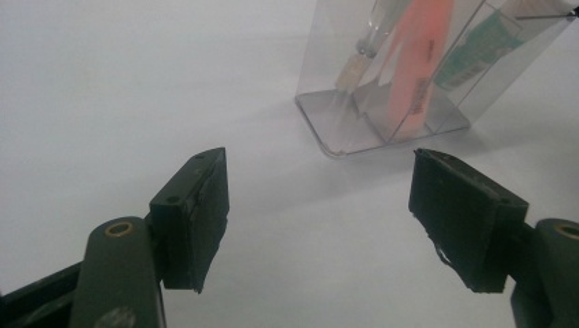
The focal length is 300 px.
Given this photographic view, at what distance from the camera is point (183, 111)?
18.1 centimetres

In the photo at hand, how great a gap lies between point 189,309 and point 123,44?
18.9 cm

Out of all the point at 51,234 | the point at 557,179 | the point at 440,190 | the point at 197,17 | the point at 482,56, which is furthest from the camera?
the point at 197,17

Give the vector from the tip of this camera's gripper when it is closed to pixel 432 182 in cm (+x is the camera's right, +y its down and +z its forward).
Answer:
(3.4, -0.1, -2.1)

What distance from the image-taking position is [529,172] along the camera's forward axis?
0.202 metres

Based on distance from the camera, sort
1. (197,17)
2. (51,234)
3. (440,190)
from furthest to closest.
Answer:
(197,17) → (51,234) → (440,190)

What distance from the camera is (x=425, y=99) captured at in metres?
0.163

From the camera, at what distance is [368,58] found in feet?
0.416

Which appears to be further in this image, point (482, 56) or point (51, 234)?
point (482, 56)

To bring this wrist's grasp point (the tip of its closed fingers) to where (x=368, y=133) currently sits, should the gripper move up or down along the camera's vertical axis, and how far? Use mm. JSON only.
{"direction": "up", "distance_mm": 24}

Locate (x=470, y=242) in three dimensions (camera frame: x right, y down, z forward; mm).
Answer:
(47, 20, 75)

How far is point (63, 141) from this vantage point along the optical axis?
0.503ft

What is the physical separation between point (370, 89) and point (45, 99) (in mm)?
181

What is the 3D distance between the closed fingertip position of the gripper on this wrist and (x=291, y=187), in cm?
4.9

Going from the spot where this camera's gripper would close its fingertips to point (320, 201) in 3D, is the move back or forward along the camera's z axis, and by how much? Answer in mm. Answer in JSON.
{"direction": "forward", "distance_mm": 46}

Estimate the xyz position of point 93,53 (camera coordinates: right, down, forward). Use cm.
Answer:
(-13.2, -7.4, 19.9)

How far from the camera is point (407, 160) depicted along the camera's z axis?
18.9 centimetres

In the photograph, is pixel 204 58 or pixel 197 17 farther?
pixel 197 17

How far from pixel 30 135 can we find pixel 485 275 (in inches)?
8.00

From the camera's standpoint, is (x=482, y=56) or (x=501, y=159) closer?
(x=482, y=56)

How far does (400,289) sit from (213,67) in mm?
182

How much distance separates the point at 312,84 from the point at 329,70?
0.077 feet

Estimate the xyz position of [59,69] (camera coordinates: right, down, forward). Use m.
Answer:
(-0.144, -0.059, 0.185)

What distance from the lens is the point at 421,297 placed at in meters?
0.135

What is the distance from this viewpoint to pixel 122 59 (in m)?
0.201

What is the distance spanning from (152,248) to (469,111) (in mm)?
208

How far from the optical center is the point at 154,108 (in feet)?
0.585
